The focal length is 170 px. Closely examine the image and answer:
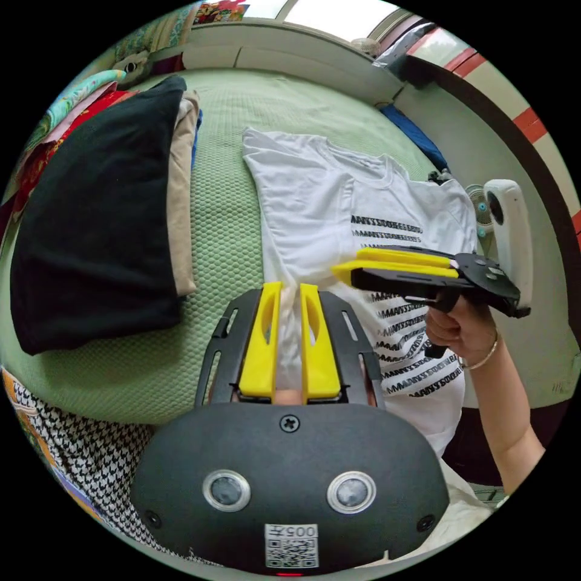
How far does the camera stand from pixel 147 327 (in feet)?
0.328

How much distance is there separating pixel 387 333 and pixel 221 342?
19.0cm

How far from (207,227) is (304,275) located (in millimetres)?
114

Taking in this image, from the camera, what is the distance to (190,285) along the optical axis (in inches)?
5.02

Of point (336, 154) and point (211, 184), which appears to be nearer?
point (211, 184)

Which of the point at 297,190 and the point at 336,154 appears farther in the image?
the point at 336,154

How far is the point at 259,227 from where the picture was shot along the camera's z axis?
177 mm

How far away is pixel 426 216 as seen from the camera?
28.7 cm

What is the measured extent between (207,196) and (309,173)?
0.470ft

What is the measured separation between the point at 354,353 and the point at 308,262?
11.7 cm

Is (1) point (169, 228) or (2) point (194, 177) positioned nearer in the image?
(1) point (169, 228)

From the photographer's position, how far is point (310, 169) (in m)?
0.210

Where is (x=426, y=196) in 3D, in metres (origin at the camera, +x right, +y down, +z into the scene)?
(0.322, -0.235, 0.290)

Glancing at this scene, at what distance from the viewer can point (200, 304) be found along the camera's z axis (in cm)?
14.8

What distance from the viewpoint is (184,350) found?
136mm

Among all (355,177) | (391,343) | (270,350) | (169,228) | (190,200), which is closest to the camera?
(270,350)

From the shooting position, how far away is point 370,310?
18.7cm

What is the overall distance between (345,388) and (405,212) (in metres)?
0.348

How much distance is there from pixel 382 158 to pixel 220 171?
36.7cm

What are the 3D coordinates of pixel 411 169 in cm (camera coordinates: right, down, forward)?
(37.4, -39.4, 36.9)

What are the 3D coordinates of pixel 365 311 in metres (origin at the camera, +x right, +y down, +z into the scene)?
(0.084, 0.019, 0.185)

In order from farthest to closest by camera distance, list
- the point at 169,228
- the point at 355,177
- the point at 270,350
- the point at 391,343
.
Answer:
the point at 355,177 → the point at 391,343 → the point at 169,228 → the point at 270,350

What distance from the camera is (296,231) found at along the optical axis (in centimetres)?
18.0
